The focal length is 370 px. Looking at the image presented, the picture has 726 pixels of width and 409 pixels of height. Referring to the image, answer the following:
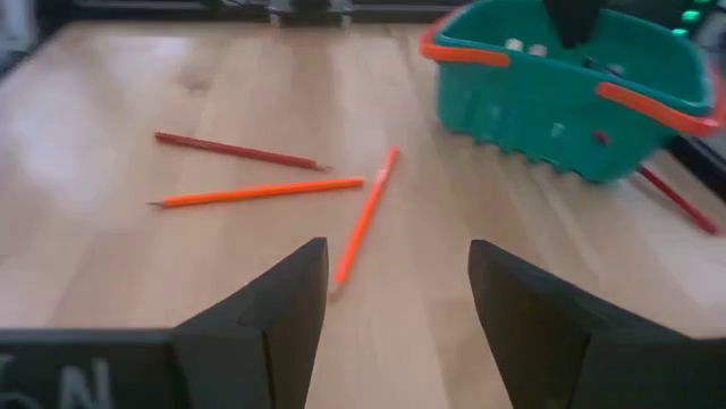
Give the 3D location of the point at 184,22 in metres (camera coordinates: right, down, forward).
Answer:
(-0.273, -0.275, 0.561)

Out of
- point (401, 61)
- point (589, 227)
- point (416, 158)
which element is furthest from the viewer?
point (401, 61)

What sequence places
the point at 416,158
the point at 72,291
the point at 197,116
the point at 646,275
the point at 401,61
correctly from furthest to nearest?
the point at 401,61 → the point at 197,116 → the point at 416,158 → the point at 646,275 → the point at 72,291

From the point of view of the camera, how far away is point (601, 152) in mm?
300

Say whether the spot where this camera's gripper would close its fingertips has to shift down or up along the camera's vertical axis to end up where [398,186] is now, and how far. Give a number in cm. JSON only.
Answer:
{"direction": "up", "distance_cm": 3.2}

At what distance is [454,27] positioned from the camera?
0.344 m

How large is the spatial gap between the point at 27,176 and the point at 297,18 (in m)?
0.408

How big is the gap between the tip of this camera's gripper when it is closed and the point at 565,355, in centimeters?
5.2

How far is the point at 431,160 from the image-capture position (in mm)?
347

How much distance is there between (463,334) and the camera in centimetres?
22.9

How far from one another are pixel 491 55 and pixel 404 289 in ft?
0.622

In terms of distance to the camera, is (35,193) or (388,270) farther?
(35,193)

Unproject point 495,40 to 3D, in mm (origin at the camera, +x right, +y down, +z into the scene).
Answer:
(142, -176, 398)

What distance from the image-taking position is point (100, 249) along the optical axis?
0.262 m

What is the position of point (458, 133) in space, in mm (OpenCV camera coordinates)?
(98, -71, 380)

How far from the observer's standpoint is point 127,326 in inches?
8.78

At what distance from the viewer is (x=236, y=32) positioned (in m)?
0.538

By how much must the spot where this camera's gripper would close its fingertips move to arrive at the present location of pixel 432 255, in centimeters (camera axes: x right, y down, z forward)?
(4.0, 1.9, 16.2)

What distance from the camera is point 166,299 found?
23.7 centimetres

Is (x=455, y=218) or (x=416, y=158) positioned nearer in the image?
(x=455, y=218)

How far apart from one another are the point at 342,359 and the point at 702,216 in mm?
317

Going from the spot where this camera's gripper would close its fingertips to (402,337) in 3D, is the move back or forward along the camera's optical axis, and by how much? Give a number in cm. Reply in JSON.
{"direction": "forward", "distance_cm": 11.7}

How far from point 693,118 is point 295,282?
303mm

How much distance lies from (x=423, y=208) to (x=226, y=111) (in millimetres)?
236

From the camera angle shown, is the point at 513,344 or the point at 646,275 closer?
the point at 513,344

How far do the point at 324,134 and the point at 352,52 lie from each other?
19.3 cm

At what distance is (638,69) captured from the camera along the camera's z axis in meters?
0.366
